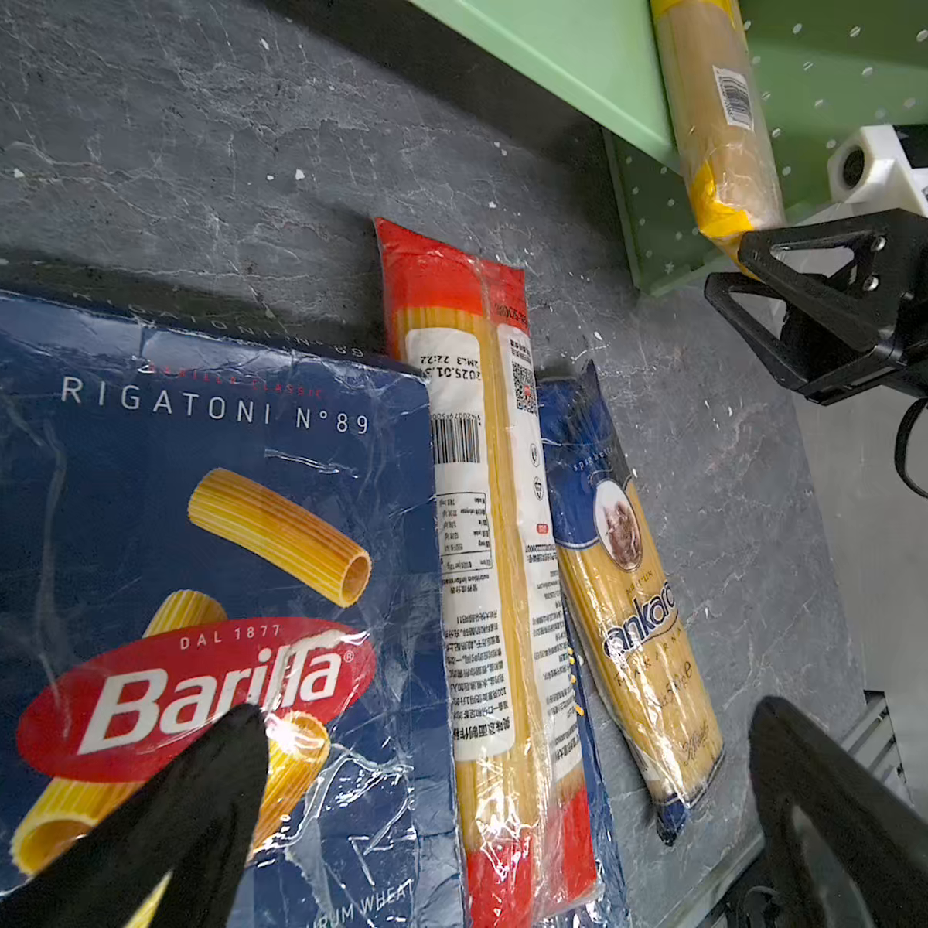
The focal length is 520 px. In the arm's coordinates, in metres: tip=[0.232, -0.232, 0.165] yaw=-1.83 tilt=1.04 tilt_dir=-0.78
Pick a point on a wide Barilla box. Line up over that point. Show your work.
Wide Barilla box: at (128, 527)
Spot straight below the gripper: (312, 711)
Offset right in the image ≈ -0.058 m
Offset up in the image ≈ 0.046 m
Image right, in the arm's axes = (cos(yaw), sin(yaw)) = (cos(-1.83), sin(-1.83)) = (-0.256, -0.967)
Image up, in the arm's axes = (-sin(yaw), cos(yaw)) = (0.967, -0.256)
Move = offset right × image right + offset up × image up = -0.058 × (-0.256, -0.967) + 0.046 × (0.967, -0.256) = (0.059, 0.044) m
Target = tip + move = (0.232, -0.232) + (0.059, 0.044) = (0.291, -0.188) m
Distance to move = √(0.059² + 0.044²) = 0.074 m
Lined up before moving (within 0.02 m)? 0.074 ≥ 0.02, so no
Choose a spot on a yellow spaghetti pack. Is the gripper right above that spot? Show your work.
Yellow spaghetti pack: at (618, 591)
Spot straight below the gripper: (312, 711)
Offset right in the image ≈ 0.196 m
Offset up in the image ≈ 0.051 m
Image right, in the arm's axes = (cos(yaw), sin(yaw)) = (cos(-1.83), sin(-1.83)) = (-0.256, -0.967)
Image up, in the arm's axes = (-sin(yaw), cos(yaw)) = (0.967, -0.256)
Move = offset right × image right + offset up × image up = 0.196 × (-0.256, -0.967) + 0.051 × (0.967, -0.256) = (-0.001, -0.203) m
Target = tip + move = (0.232, -0.232) + (-0.001, -0.203) = (0.231, -0.435) m
Distance to move = √((-0.001)² + (-0.203)²) = 0.203 m
Lined up (within 0.02 m)? 0.203 ≥ 0.02, so no
